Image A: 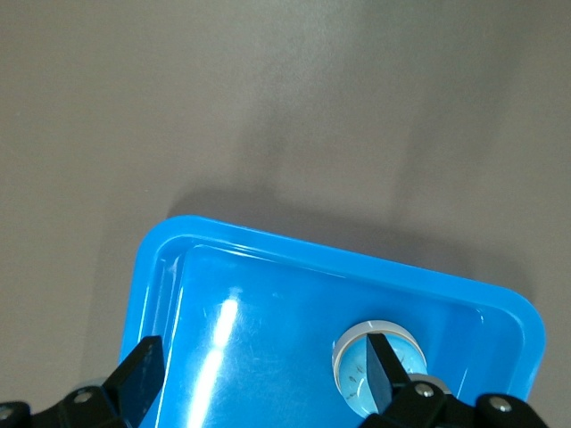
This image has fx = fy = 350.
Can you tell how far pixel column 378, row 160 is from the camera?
Approximately 9.2 inches.

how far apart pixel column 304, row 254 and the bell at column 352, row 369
Approximately 3.2 inches.

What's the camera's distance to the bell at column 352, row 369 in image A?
Approximately 8.6 inches.

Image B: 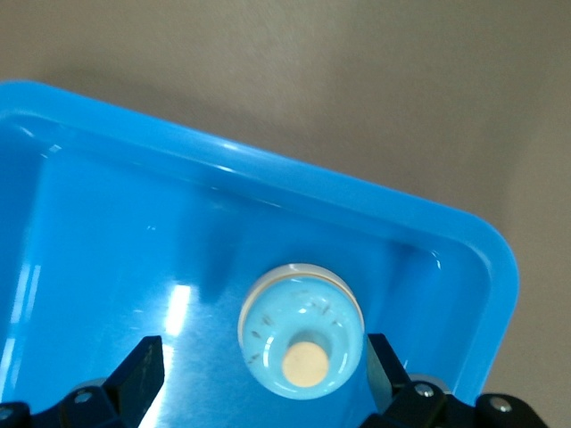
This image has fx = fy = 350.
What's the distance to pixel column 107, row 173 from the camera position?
Approximately 7.0 inches.

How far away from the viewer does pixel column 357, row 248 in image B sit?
Approximately 7.2 inches.

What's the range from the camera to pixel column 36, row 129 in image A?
Approximately 9.6 inches.

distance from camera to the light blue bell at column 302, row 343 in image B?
Approximately 5.8 inches.

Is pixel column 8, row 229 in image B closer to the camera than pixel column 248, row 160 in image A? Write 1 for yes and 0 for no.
1

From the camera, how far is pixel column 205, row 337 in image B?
Approximately 7.5 inches.

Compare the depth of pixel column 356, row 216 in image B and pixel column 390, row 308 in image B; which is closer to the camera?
Pixel column 356, row 216 in image B.

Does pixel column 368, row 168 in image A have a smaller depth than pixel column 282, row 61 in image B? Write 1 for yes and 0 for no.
0

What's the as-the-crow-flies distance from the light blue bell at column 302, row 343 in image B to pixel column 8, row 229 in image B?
Approximately 6.1 inches.

